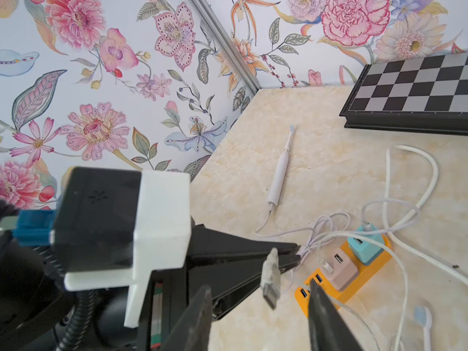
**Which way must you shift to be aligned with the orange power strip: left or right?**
The orange power strip? right.

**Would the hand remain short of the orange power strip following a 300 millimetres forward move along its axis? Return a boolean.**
False

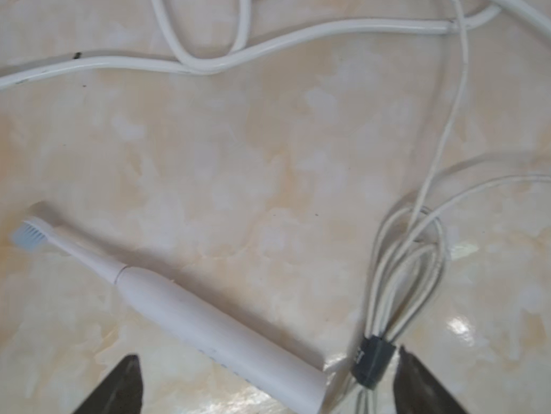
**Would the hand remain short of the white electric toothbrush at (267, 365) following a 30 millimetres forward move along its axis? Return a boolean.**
True

